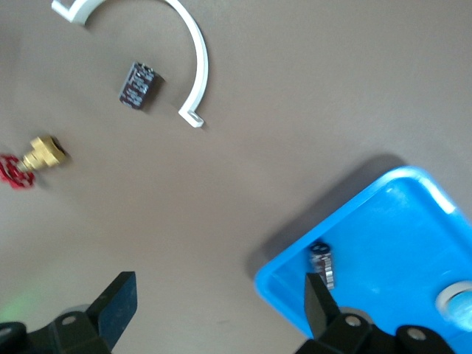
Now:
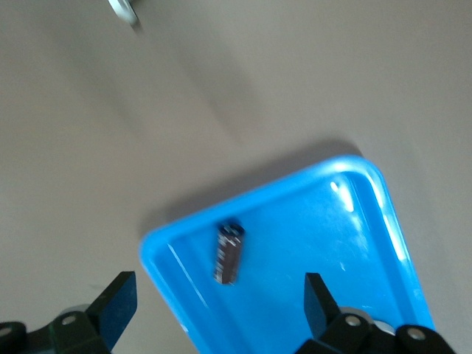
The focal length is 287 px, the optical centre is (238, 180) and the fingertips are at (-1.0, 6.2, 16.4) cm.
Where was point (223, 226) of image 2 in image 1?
[312, 247]
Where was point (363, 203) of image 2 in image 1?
[418, 196]
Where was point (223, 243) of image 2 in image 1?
[318, 260]
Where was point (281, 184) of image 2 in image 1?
[352, 205]
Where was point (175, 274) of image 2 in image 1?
[284, 295]
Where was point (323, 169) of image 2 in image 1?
[380, 181]
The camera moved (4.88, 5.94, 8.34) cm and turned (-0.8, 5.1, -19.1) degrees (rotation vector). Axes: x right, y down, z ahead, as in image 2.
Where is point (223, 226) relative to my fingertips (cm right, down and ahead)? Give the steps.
Same point in image 1: (312, 247)
Lens distortion: small
With the camera's turn undone = (312, 247) rotated by (0.8, -5.1, 19.1) degrees = (261, 258)
Shift in x = 261 − 223 = 38 px
Pixels from centre = 261 − 238 = 23 px
Depth = (focal length × move right − pixels from centre × move ahead) / shift = (287 × 4.88 − 23 × 8.34) / 38 = (1400.56 − 191.82) / 38 = 1208.74 / 38 = 31.8 cm
Right of the camera = (x − centre x) × depth / focal length = (223 − 238) × 31.8 / 287 = -1.7 cm
Down from the camera = (y − centre y) × depth / focal length = (226 − 180) × 31.8 / 287 = 5.1 cm
Offset = (right, down, depth) − fingertips = (-1.7, 5.1, 31.8) − (-1.0, 6.2, 16.4) = (-0.7, -1.1, 15.4) cm
If I closed now, would that point be between the fingertips? no
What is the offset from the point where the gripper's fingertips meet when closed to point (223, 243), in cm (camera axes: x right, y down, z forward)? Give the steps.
Same point in image 1: (318, 260)
Lens distortion: small
With the camera's turn undone = (318, 260) rotated by (0.8, -5.1, 19.1) degrees = (262, 272)
Shift in x = 262 − 223 = 39 px
Pixels from centre = 262 − 238 = 24 px
Depth = (focal length × move right − pixels from centre × move ahead) / shift = (287 × 4.88 − 24 × 8.34) / 39 = (1400.56 − 200.16) / 39 = 1200.4 / 39 = 30.8 cm
Right of the camera = (x − centre x) × depth / focal length = (223 − 238) × 30.8 / 287 = -1.6 cm
Down from the camera = (y − centre y) × depth / focal length = (243 − 180) × 30.8 / 287 = 6.8 cm
Offset = (right, down, depth) − fingertips = (-1.6, 6.8, 30.8) − (-1.0, 6.2, 16.4) = (-0.6, 0.6, 14.4) cm
If I closed now, would that point be between the fingertips? no
